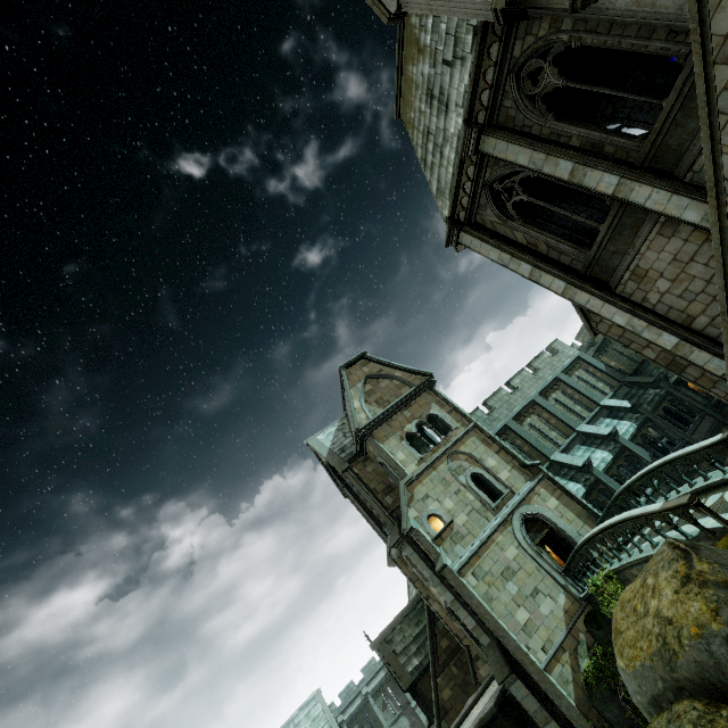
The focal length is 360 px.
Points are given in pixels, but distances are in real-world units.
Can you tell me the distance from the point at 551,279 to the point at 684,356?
4316 mm

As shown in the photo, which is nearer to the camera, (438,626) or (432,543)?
(432,543)

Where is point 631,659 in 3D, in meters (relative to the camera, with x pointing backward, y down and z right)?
(-5.03, 4.08, 3.70)

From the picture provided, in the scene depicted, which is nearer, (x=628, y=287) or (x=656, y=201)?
(x=656, y=201)

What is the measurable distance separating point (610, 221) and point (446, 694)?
87.4 feet

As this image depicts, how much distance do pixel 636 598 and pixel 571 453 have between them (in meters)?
20.4

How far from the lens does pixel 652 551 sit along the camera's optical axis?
1172 centimetres

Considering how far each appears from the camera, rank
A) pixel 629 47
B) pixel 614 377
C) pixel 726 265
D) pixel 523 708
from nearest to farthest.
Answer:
pixel 726 265
pixel 629 47
pixel 523 708
pixel 614 377

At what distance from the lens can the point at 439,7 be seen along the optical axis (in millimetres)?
10375

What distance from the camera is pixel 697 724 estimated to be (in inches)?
157

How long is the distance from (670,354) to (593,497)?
1296 centimetres

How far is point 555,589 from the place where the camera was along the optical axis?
16.5 meters

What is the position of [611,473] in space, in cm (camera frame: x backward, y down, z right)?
(-2158, 651, 1467)

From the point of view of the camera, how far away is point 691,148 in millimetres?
8656

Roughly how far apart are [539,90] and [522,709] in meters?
23.5

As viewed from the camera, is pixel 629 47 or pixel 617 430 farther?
pixel 617 430

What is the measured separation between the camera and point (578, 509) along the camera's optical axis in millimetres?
18812

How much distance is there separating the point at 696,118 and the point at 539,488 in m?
16.7

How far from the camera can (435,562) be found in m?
17.6

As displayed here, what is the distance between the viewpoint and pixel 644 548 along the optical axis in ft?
40.2

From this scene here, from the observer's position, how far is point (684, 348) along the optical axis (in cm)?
1027

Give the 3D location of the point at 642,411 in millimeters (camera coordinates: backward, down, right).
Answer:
(-23938, 3104, 18290)

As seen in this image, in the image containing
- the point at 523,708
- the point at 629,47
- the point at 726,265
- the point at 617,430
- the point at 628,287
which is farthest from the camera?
the point at 617,430
